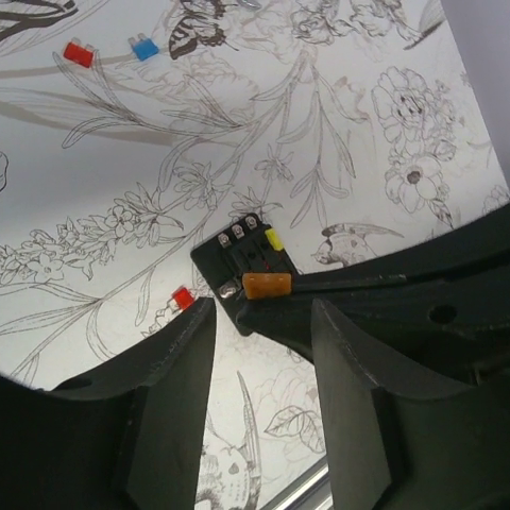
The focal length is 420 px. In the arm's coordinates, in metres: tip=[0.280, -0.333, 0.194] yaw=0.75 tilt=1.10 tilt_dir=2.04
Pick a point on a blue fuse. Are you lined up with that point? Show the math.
Blue fuse: pixel (145, 48)
Spot straight below the gripper: (139, 313)
Offset right in the image ~ -0.008 m
Offset up in the image ~ 0.216 m
Image right, in the arm's axes = (cos(yaw), sin(yaw)) = (cos(0.75), sin(0.75)) = (0.732, 0.682)
Image up, in the arm's axes = (-sin(yaw), cos(yaw)) = (-0.682, 0.732)
Move = offset right * image right + offset up * image up = -0.008 * (0.732, 0.682) + 0.216 * (-0.682, 0.732) = (-0.153, 0.153) m
Goal = tip + move = (0.280, -0.333) + (-0.153, 0.153) = (0.127, -0.180) m
Length of the move = sqrt((-0.153)**2 + 0.153**2) = 0.216 m
Lined up (within 0.02 m)? 0.216 >= 0.02, so no
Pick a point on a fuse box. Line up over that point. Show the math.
Fuse box: pixel (240, 253)
Spot straight below the gripper: (139, 313)
Offset right in the image ~ 0.073 m
Offset up in the image ~ 0.049 m
Image right, in the arm's axes = (cos(yaw), sin(yaw)) = (cos(0.75), sin(0.75)) = (0.732, 0.682)
Image up, in the arm's axes = (-sin(yaw), cos(yaw)) = (-0.682, 0.732)
Move = offset right * image right + offset up * image up = 0.073 * (0.732, 0.682) + 0.049 * (-0.682, 0.732) = (0.020, 0.086) m
Goal = tip + move = (0.280, -0.333) + (0.020, 0.086) = (0.300, -0.247) m
Length of the move = sqrt(0.020**2 + 0.086**2) = 0.088 m
Already lined up (within 0.02 m)? 0.088 >= 0.02, so no
